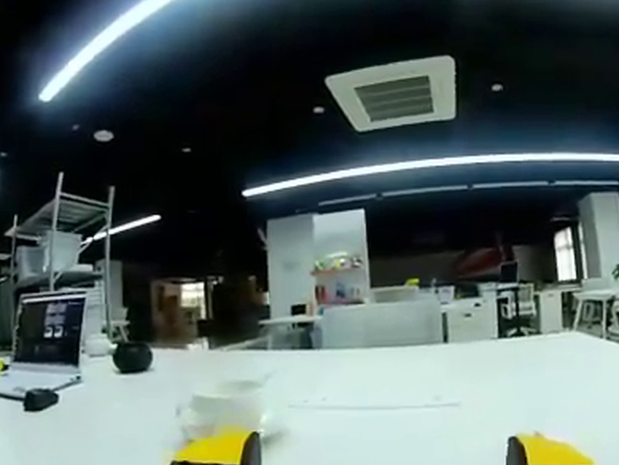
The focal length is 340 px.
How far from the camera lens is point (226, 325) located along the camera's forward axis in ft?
17.73

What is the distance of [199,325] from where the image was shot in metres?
5.33

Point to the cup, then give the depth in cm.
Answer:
(225, 405), 35.9 cm

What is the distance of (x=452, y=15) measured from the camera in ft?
5.58

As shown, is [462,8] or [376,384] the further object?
[462,8]

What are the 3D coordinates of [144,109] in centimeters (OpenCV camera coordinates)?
(-153.5, -113.6, 264.1)

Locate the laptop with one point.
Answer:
[43,343]

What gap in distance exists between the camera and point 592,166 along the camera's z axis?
355.1cm

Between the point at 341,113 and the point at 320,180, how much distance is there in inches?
66.03

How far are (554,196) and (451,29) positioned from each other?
4.42m

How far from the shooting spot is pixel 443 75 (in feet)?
7.03

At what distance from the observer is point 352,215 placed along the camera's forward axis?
176.39 inches

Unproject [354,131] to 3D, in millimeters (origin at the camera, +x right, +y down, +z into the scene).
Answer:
(413, -1026, 3276)

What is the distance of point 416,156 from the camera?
3.82 m

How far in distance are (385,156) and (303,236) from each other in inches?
96.99

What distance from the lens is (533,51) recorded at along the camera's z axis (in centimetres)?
182.6

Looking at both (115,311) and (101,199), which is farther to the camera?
(115,311)

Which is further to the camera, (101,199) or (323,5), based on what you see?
(101,199)

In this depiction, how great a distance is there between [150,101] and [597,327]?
5286 millimetres
